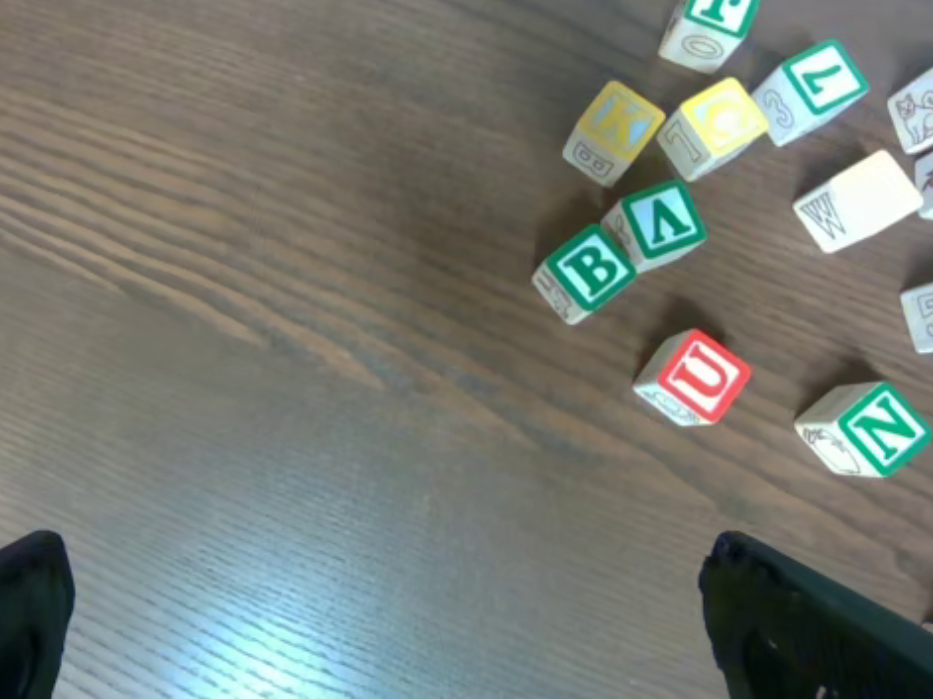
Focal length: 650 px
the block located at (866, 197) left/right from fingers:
21.3 cm right
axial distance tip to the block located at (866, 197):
20.9 cm
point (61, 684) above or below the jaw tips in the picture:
below
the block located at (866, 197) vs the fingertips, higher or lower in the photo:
higher
